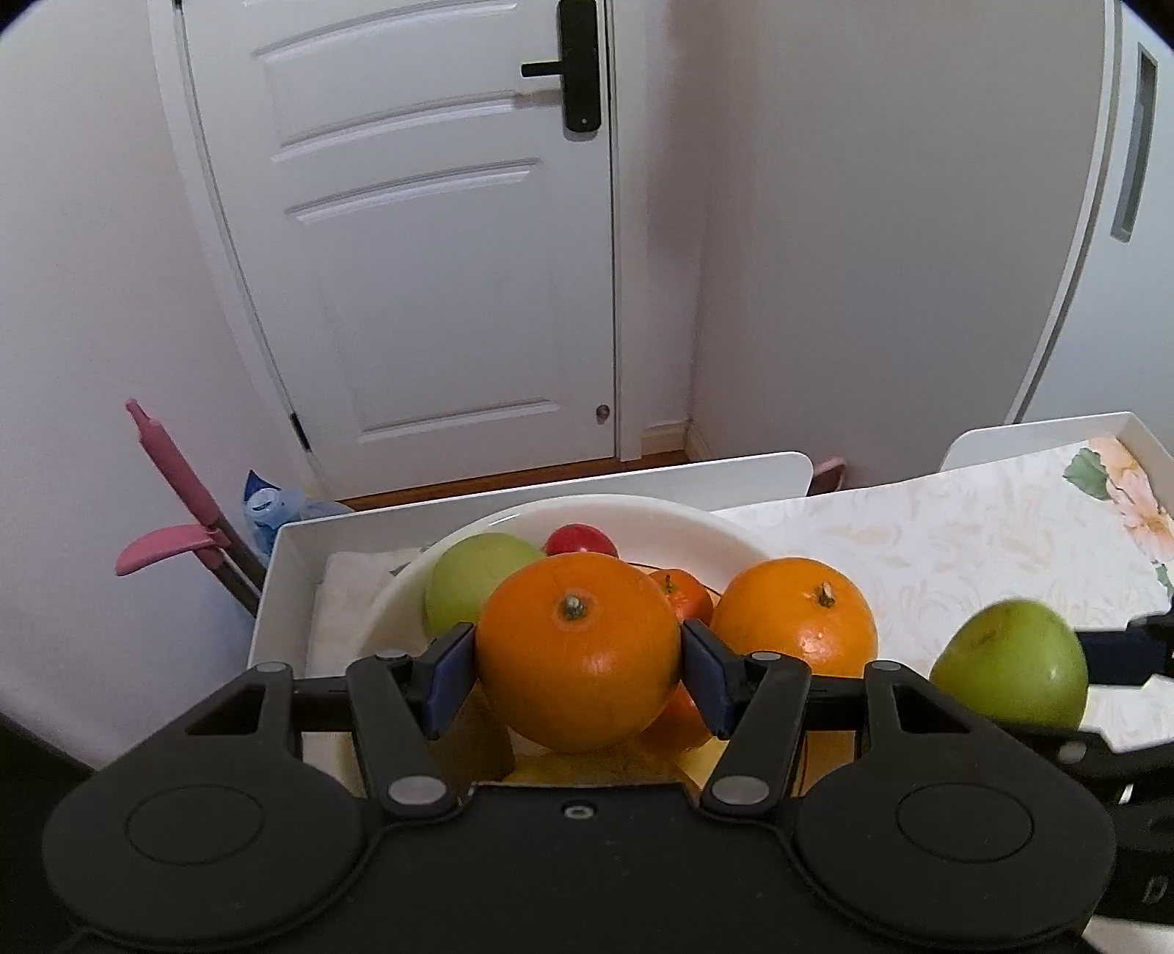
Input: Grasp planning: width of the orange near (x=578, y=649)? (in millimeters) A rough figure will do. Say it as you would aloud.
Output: Fifty millimetres.
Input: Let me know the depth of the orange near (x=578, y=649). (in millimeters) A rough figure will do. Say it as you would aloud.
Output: One hundred twenty-one millimetres.
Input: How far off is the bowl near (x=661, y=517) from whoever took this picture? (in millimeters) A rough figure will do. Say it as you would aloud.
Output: Two hundred forty-one millimetres.
